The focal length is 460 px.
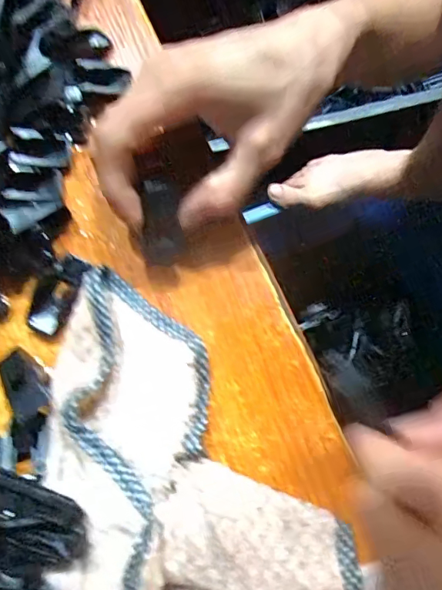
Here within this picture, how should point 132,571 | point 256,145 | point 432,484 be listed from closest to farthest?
point 432,484 < point 132,571 < point 256,145

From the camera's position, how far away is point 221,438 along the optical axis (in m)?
0.22

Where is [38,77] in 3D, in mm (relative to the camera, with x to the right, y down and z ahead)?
(-97, -115, 246)

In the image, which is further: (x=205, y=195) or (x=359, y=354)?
(x=359, y=354)

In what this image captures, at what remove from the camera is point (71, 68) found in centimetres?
25.1

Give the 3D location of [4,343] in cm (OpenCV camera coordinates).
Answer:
(-11.0, 2.4, 23.4)

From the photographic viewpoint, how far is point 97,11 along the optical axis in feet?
0.88

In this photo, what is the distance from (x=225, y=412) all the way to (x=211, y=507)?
4.1cm

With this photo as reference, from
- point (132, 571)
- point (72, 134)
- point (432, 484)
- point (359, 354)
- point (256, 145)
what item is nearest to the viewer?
point (432, 484)

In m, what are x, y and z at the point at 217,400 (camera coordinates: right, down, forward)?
(-0.002, 0.050, 0.222)

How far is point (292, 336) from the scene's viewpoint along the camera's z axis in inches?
8.89

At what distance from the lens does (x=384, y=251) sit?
25.44 inches

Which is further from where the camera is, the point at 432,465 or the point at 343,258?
the point at 343,258

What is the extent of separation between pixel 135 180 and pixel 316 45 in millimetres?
99

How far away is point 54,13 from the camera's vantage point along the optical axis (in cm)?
25.7

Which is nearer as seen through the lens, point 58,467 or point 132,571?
point 132,571

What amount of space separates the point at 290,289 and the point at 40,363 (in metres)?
0.48

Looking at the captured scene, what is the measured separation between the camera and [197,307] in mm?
232

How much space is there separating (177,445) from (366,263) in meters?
0.52

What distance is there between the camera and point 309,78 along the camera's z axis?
0.20 meters

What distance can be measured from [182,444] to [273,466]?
0.147ft

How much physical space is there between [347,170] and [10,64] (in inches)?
14.79

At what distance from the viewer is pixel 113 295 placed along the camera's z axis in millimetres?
234
